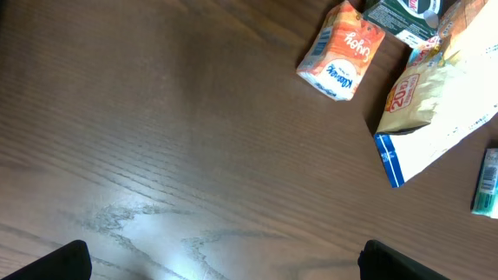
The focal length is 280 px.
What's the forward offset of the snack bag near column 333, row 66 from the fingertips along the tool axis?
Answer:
The snack bag near column 333, row 66: 0.186 metres.
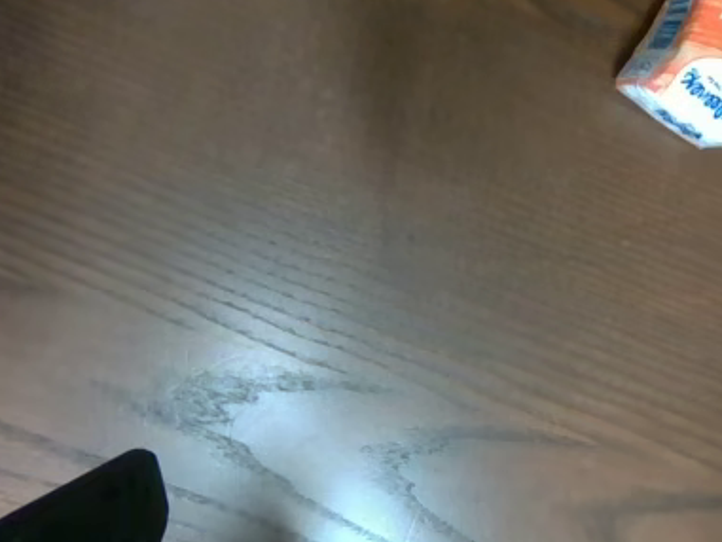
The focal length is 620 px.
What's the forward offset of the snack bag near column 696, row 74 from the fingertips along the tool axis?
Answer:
The snack bag near column 696, row 74: 0.186 metres.
